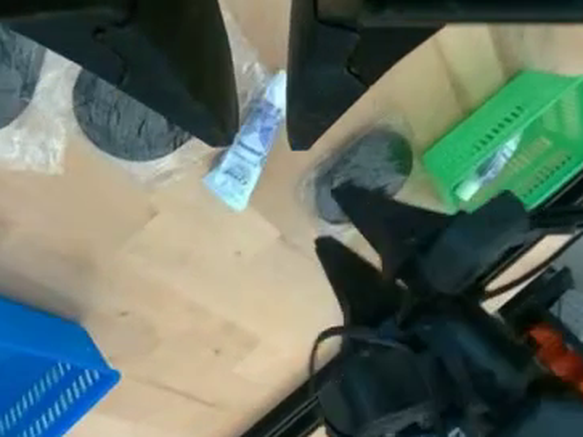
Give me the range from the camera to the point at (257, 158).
Estimated at 14.0 inches.

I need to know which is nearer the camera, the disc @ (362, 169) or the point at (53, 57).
Closer: the point at (53, 57)

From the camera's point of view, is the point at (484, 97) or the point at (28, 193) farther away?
The point at (484, 97).

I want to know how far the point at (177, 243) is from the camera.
Its depth is about 15.7 inches.

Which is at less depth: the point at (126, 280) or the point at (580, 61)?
The nearer one is the point at (126, 280).

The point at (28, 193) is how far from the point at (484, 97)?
Approximately 14.4 inches.

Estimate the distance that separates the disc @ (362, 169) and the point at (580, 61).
They're about 9.8 inches apart.

